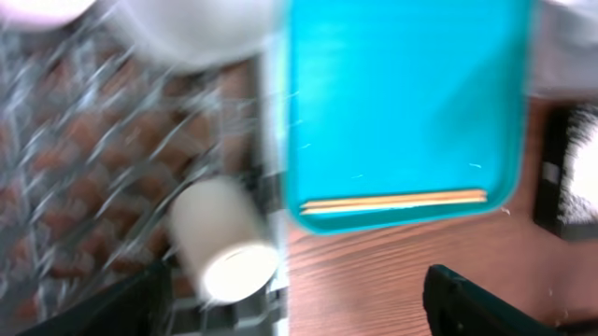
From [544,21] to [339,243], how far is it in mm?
368

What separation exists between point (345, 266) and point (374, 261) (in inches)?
1.54

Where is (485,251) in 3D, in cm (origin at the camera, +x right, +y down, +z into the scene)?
(25.9, 11.6, 42.1)

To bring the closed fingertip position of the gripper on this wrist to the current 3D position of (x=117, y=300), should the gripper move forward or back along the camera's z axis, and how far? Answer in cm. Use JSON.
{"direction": "back", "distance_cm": 2.8}

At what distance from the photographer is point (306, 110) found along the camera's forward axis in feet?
1.059

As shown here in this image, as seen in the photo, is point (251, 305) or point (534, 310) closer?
point (251, 305)

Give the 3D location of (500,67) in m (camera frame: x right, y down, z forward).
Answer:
(0.245, -0.124, 0.368)

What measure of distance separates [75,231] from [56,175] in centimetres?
5.5

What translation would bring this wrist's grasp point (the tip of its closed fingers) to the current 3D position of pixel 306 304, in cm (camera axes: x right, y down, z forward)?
(0.9, 13.3, 27.6)

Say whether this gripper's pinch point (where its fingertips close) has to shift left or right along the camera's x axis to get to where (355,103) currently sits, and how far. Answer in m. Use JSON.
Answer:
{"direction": "right", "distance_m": 0.062}

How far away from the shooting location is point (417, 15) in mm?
332

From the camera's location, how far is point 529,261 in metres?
0.442

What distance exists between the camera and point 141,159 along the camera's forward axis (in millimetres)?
285

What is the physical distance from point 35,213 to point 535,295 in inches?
25.40

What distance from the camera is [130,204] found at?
0.950ft

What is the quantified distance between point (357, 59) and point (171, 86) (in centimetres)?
19.0

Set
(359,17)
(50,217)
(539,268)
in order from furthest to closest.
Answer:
(539,268) → (359,17) → (50,217)

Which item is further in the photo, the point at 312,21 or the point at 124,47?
the point at 312,21

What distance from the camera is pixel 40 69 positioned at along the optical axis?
0.823 ft

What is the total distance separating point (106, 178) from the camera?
0.919ft

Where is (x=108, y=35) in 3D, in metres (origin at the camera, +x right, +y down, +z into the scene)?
(-0.164, -0.114, 0.258)

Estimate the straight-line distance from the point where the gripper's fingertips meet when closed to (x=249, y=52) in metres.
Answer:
0.157

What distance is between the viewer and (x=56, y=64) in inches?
9.95

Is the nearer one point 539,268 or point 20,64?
point 20,64

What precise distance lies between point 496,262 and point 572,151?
0.181m

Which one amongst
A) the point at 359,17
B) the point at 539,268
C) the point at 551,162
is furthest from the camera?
the point at 539,268

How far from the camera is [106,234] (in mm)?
289
